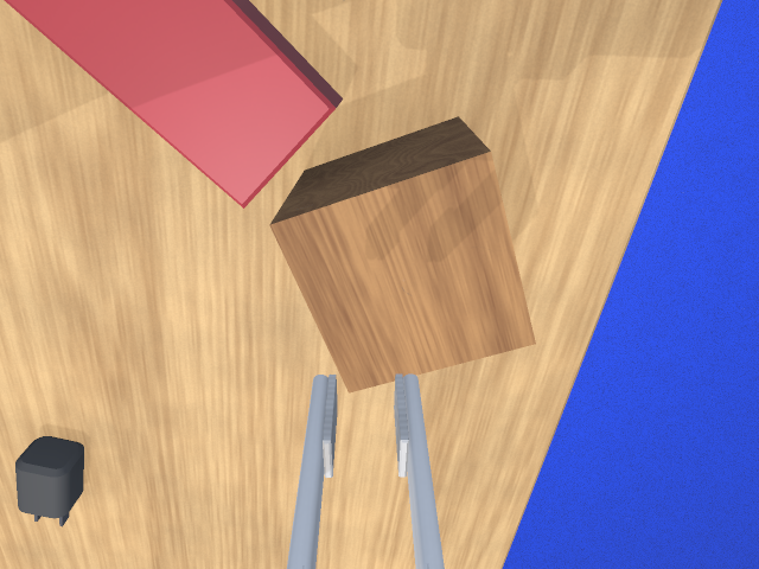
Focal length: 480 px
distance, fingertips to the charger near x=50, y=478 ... 0.210m
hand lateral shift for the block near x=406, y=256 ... Right by 0.011m
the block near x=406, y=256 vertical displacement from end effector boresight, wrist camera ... Up by 0.009m
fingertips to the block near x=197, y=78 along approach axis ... 0.078m
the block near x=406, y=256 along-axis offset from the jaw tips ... 0.042m
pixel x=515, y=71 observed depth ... 0.162m
